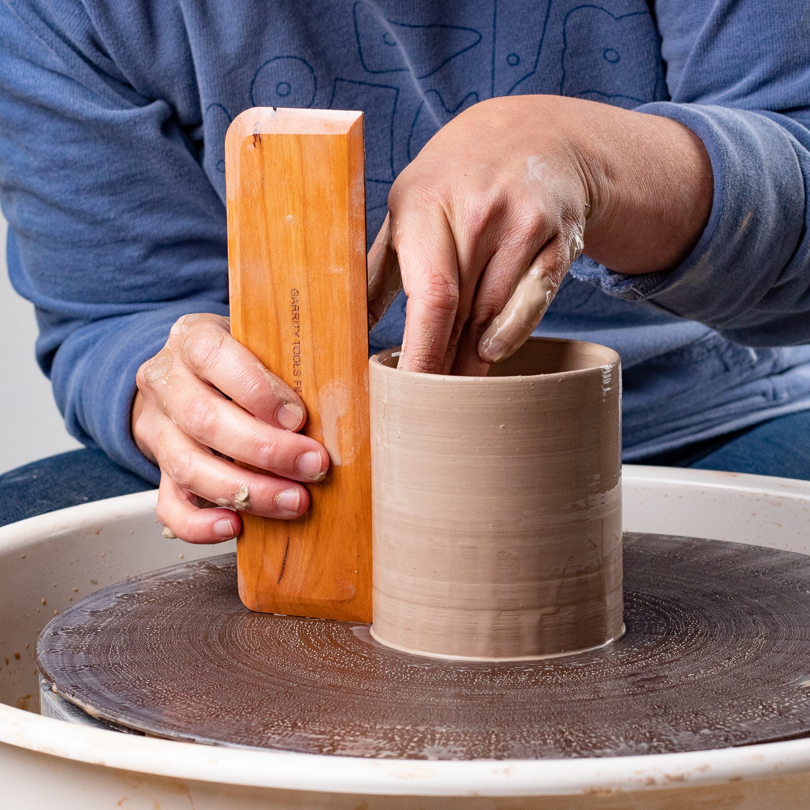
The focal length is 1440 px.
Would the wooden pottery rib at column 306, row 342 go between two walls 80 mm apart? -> Yes.
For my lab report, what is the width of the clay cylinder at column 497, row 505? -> 87 mm.
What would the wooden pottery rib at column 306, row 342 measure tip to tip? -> 195 mm.
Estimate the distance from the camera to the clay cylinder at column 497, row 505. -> 501 mm.
